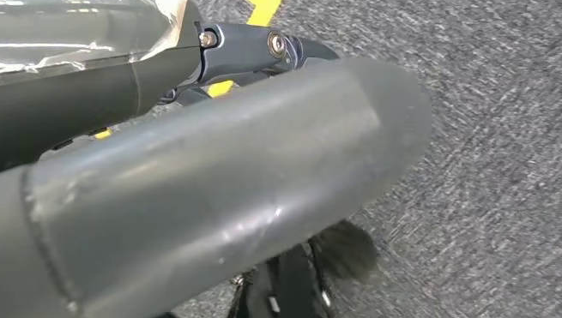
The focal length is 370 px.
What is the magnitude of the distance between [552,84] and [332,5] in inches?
6.43

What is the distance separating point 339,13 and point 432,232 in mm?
188

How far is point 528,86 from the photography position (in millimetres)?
259

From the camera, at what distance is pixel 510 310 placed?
0.28 m

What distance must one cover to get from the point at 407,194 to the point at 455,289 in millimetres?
82

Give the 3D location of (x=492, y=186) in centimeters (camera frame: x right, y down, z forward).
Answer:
(15.1, 2.0, 27.3)

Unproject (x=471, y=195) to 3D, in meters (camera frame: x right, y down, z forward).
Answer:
(0.140, 0.028, 0.280)

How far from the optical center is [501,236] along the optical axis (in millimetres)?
274

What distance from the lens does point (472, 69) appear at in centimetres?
27.1

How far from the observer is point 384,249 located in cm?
31.1

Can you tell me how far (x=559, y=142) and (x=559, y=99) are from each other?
28 millimetres

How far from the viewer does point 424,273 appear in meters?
0.30

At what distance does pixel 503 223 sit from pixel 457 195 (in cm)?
3.5

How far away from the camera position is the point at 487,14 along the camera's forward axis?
26.4 centimetres

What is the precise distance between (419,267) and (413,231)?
29mm

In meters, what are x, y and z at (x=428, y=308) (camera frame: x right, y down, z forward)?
(0.119, 0.121, 0.301)

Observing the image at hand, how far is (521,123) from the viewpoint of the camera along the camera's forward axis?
26.2cm

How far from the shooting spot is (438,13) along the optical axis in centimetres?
27.6
